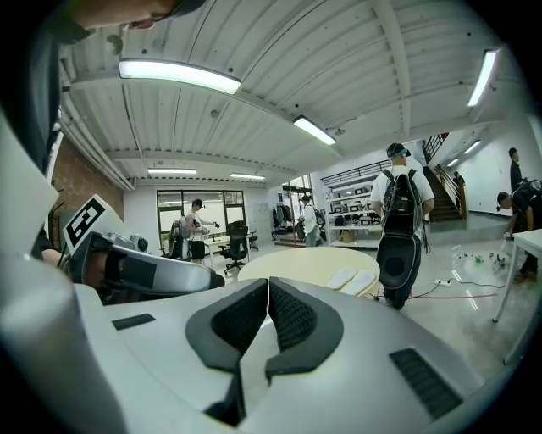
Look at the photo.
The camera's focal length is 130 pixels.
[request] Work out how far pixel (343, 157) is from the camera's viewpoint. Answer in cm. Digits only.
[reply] 321.3
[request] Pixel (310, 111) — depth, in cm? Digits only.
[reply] 180.1
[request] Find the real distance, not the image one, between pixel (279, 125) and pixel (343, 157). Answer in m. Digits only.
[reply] 2.230
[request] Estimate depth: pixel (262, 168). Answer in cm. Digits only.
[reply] 385.7
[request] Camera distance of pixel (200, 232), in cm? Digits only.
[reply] 219.3
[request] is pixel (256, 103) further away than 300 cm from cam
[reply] no
